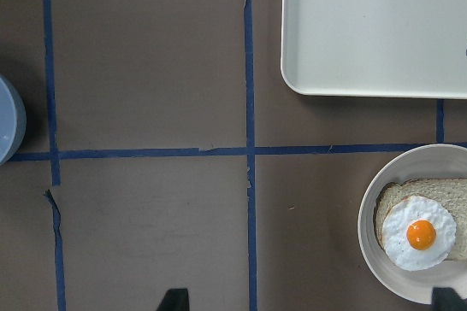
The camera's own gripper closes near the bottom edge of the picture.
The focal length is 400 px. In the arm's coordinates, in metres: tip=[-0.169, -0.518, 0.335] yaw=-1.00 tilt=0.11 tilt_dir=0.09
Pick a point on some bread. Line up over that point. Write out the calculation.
Bread: at (463, 196)
Going straight down, the gripper lands at: (275, 196)
Error right in the image ≈ 0.232 m
Error up in the image ≈ -0.003 m
Image right, in the arm's axes = (cos(yaw), sin(yaw)) = (cos(-1.00), sin(-1.00)) = (0.540, -0.841)
Image up, in the arm's axes = (-sin(yaw), cos(yaw)) = (0.841, 0.540)
Move = error right × image right + error up × image up = 0.232 × (0.540, -0.841) + (-0.003) × (0.841, 0.540) = (0.123, -0.197) m
Goal = tip + move = (-0.169, -0.518) + (0.123, -0.197) = (-0.046, -0.715) m
Length of the move = √(0.123² + (-0.197)²) = 0.232 m
Already lined up (within 0.02 m)? 0.232 ≥ 0.02, so no
